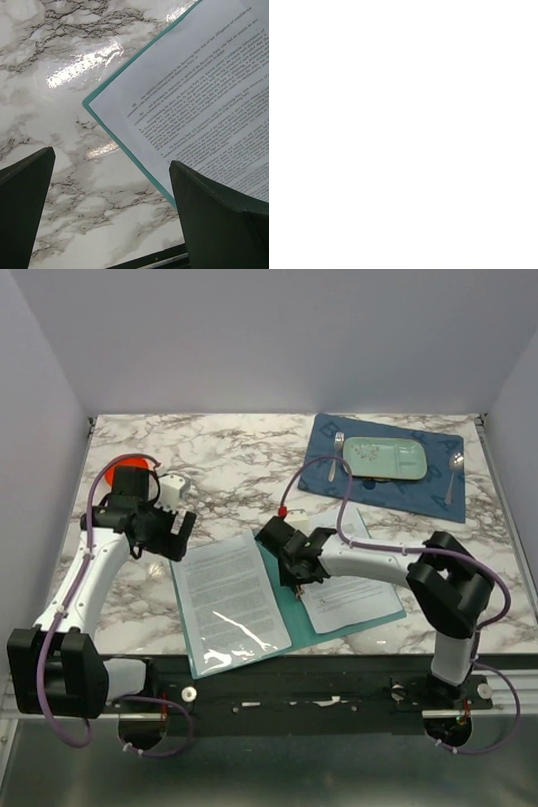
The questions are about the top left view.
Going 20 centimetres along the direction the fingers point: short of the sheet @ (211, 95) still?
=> no
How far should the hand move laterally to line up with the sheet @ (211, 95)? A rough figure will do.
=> right: 4 inches
